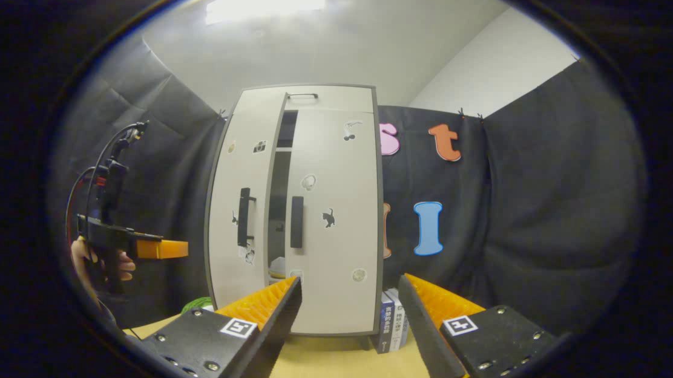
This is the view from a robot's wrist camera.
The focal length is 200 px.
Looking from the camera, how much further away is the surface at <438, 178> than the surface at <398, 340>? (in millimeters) 568 millimeters.
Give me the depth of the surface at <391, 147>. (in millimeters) 1053 millimeters.
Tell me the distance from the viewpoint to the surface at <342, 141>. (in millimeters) 593 millimeters.
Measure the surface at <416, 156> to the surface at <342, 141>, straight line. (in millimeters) 622 millimeters.
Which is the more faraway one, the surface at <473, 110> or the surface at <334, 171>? The surface at <473, 110>.
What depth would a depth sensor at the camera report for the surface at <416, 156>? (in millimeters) 1030 millimeters.
